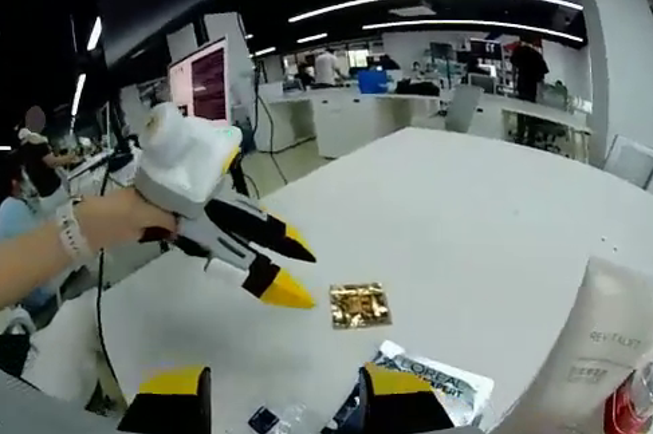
the gold foil packet_width (inches): 2.4
farthest of the gold foil packet and the monitor @ (199, 77): monitor
straight-line distance the gold foil packet @ (360, 304) to the monitor @ (199, 77) (inches): 24.8
